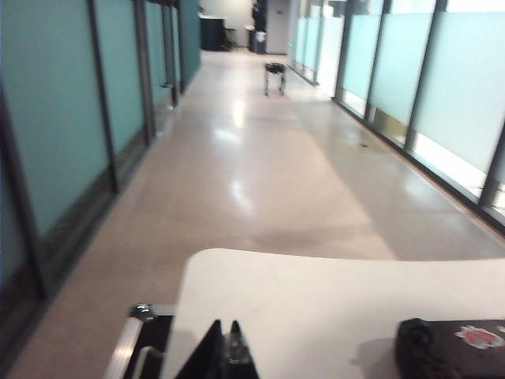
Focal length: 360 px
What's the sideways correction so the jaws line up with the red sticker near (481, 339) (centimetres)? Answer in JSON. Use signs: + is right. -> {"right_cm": 26.8}
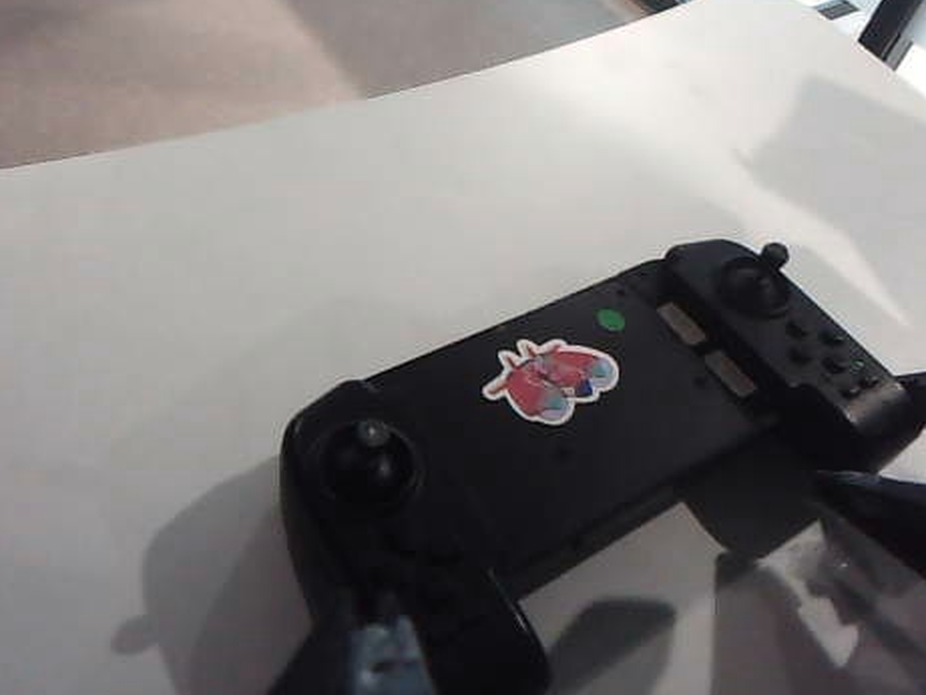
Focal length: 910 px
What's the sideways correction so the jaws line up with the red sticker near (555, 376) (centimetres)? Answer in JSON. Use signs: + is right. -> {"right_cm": 4.4}
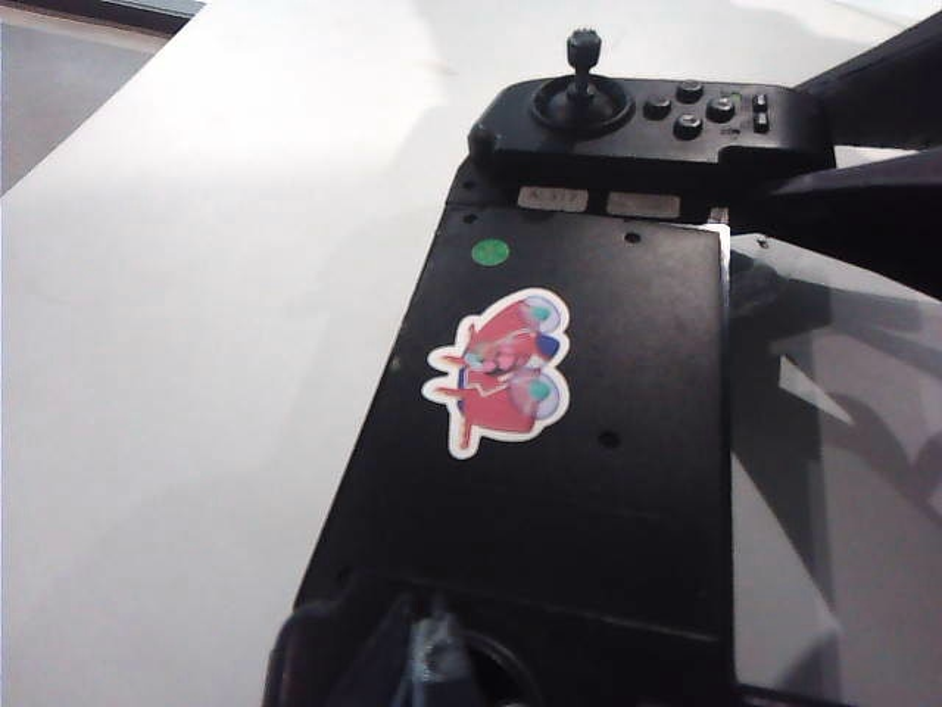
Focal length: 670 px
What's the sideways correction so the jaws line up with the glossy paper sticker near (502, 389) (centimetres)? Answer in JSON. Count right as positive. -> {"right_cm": 1.3}
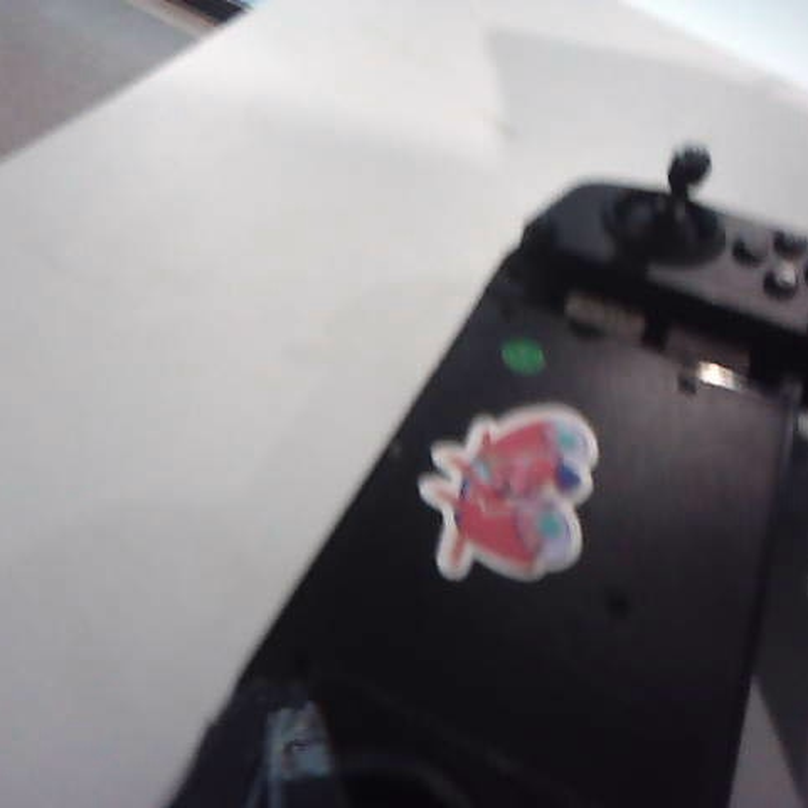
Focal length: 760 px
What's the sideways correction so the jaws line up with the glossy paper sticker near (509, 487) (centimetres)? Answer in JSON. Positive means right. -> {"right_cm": 4.3}
